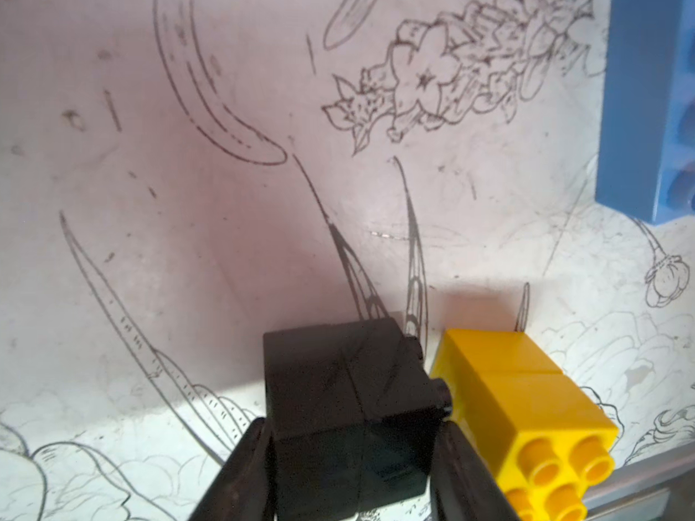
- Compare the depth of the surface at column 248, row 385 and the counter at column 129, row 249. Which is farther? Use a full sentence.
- Out of the surface at column 248, row 385 and the counter at column 129, row 249, the one further from the camera is the surface at column 248, row 385.
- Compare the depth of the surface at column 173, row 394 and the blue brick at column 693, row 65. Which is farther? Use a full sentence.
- Out of the surface at column 173, row 394 and the blue brick at column 693, row 65, the one further from the camera is the surface at column 173, row 394.
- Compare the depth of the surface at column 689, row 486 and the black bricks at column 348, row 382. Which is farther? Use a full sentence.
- Out of the surface at column 689, row 486 and the black bricks at column 348, row 382, the one further from the camera is the surface at column 689, row 486.
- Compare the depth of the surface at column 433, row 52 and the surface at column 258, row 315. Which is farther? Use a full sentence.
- Out of the surface at column 433, row 52 and the surface at column 258, row 315, the one further from the camera is the surface at column 258, row 315.
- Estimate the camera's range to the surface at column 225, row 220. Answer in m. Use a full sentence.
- The surface at column 225, row 220 sits 0.092m from the camera.
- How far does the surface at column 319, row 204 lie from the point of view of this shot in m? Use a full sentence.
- In camera coordinates, the surface at column 319, row 204 has a depth of 0.096m.
